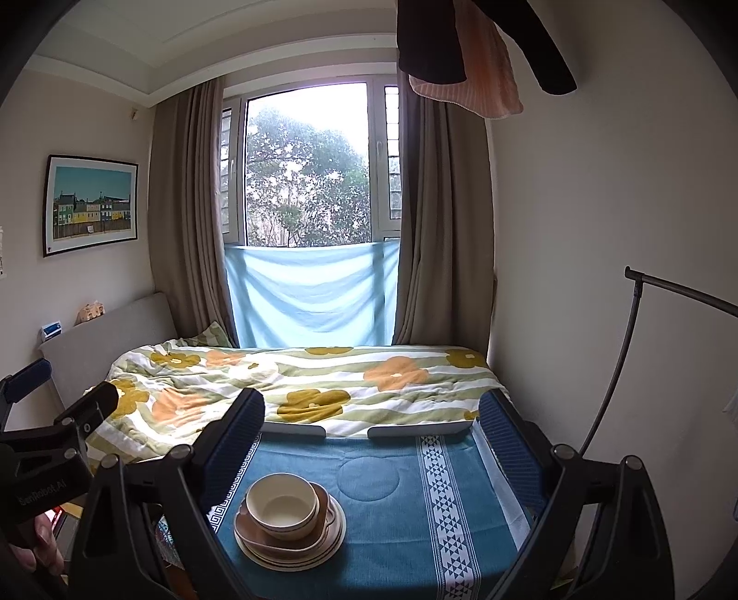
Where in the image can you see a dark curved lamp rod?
(631, 323)

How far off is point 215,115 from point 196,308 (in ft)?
4.228

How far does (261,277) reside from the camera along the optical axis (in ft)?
5.659

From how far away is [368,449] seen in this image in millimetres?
601

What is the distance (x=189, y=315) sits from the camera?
1.661m

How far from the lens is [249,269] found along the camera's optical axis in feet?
5.608

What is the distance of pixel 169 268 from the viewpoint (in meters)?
1.538

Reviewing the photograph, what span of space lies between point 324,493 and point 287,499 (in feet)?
0.235

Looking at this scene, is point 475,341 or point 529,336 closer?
point 529,336

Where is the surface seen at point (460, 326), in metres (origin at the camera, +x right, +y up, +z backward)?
(0.534, -0.073, -1.643)

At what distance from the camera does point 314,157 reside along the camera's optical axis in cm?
160.5

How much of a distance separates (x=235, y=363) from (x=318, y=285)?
0.704m

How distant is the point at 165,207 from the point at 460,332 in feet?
6.830

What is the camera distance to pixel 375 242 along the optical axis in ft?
5.593

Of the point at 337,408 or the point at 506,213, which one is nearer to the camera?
the point at 337,408

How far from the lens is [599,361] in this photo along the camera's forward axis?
626mm

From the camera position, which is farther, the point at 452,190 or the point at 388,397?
the point at 452,190

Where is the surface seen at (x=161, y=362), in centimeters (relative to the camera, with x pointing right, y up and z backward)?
(-107.2, -24.6, -114.6)

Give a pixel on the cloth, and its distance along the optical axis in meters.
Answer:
(414, 507), 0.442 meters
